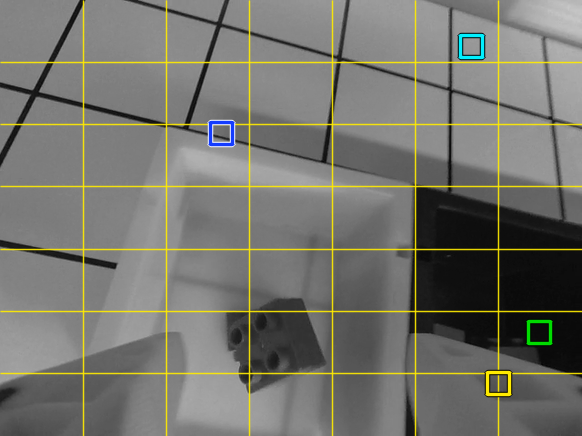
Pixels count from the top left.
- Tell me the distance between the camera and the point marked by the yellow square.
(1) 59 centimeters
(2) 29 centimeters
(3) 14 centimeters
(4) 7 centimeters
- 4
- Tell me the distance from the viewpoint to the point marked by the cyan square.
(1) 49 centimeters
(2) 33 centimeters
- 2
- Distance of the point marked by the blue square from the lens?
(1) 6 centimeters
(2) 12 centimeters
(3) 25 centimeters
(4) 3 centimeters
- 3
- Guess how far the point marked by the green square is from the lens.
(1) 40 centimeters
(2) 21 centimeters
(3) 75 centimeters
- 2
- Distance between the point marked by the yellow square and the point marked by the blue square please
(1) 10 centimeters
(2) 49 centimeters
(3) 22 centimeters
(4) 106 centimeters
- 3
